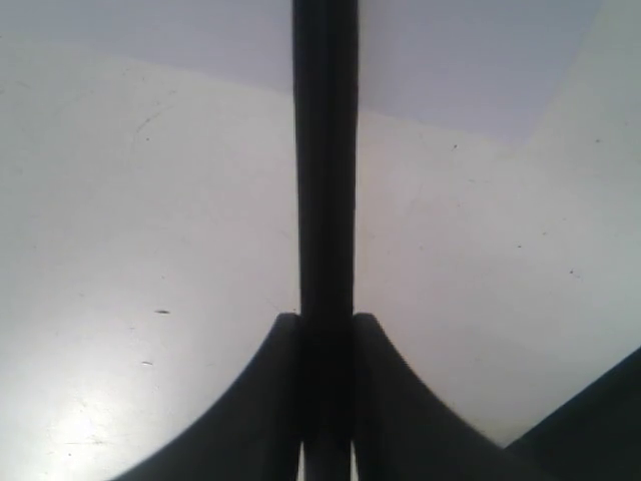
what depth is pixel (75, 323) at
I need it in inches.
Approx. 9.1 in.
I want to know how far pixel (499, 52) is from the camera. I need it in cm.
Approx. 15.0 cm.
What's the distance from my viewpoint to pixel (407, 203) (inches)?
Approx. 7.3 in.
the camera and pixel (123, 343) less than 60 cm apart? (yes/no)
Yes.
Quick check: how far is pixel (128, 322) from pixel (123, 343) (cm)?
Approx. 1.7 cm.
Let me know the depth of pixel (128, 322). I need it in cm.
Approx. 23.0 cm.
